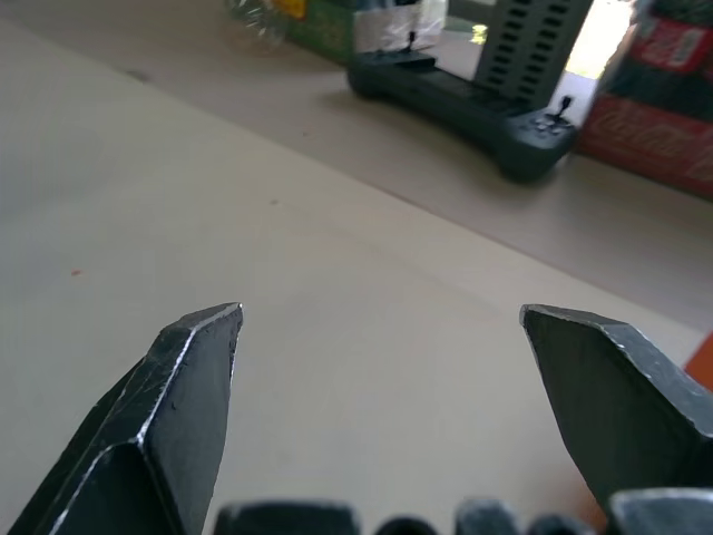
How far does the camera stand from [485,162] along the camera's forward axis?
32.8 centimetres

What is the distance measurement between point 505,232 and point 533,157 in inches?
2.70

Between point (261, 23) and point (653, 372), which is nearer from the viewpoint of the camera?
point (653, 372)

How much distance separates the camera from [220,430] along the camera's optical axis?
85mm

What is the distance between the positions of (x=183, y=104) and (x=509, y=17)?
10.08 inches

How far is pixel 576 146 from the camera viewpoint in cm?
34.6

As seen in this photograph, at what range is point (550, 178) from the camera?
316mm

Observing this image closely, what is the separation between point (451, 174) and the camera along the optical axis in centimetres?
30.7

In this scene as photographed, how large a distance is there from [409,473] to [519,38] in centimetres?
31.2

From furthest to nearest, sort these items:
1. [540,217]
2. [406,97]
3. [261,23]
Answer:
[261,23] > [406,97] > [540,217]

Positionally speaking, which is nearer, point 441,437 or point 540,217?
point 441,437

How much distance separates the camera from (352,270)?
226 millimetres

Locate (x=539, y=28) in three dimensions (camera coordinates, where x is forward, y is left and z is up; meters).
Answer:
(0.311, -0.132, 0.170)

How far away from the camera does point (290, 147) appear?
0.308 m

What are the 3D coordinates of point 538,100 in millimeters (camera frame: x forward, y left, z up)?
(332, -140, 125)

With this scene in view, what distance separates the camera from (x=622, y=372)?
6.8 centimetres

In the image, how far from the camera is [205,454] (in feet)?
0.248

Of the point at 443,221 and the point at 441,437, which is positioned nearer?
the point at 441,437

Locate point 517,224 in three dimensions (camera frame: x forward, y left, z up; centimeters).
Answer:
(27.0, -10.0, 2.5)

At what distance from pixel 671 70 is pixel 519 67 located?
98 millimetres

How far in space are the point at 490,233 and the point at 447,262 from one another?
0.042m

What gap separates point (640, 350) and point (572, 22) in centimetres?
30.9

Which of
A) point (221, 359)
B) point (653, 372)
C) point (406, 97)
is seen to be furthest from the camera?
point (406, 97)
